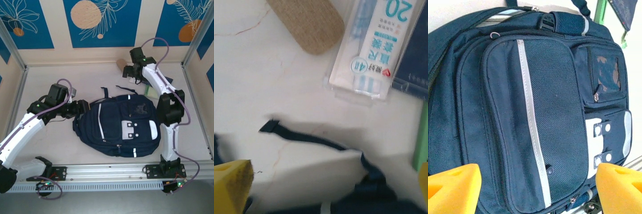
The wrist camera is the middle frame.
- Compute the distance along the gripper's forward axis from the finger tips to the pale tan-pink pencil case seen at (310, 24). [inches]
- approx. 6.8 inches
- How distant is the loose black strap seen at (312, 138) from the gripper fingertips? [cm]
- approx. 13.7 centimetres
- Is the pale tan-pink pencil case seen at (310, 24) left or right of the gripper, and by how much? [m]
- left: 0.033 metres
